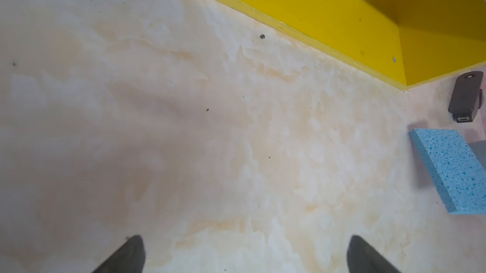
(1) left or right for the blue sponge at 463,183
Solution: Right, as far as I can tell.
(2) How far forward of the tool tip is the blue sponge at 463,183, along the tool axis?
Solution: 6.7 in forward.
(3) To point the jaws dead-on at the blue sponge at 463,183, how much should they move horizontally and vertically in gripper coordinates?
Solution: You'd move 12.3 in right and 4.6 in down.
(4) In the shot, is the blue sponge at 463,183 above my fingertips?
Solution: Yes.
